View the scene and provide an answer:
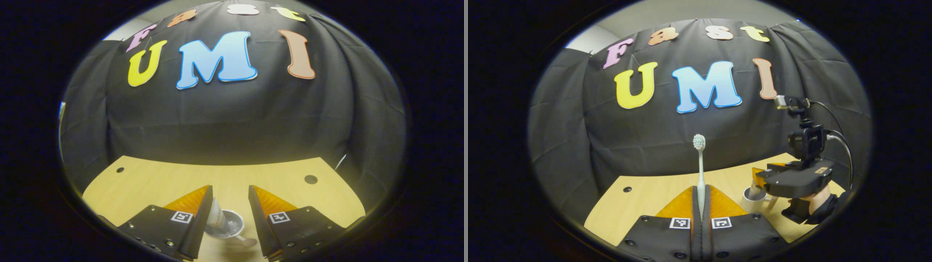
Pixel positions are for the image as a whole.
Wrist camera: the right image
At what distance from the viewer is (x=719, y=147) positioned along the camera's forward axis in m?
0.730

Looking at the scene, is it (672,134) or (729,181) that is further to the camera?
(672,134)

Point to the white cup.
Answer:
[755, 203]

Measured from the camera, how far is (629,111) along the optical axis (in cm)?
66.5

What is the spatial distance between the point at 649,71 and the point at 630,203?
0.891 m

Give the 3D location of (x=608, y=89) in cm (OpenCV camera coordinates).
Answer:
(-70.6, -38.1, 61.8)

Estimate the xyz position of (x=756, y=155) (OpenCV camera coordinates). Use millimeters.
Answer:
(400, 172, 747)

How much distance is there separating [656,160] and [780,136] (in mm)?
922

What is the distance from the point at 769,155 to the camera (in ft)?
2.481

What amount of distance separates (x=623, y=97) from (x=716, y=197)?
33.71 inches

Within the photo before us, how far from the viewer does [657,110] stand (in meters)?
0.675

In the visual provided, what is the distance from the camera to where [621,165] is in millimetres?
739

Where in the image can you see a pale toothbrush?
[700, 171]

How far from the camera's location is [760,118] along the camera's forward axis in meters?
0.694

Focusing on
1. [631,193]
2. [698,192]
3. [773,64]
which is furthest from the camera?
[773,64]

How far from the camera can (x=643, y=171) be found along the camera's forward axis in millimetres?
755

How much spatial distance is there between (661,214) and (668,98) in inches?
27.19

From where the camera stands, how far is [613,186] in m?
0.504

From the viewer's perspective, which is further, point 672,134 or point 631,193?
point 672,134
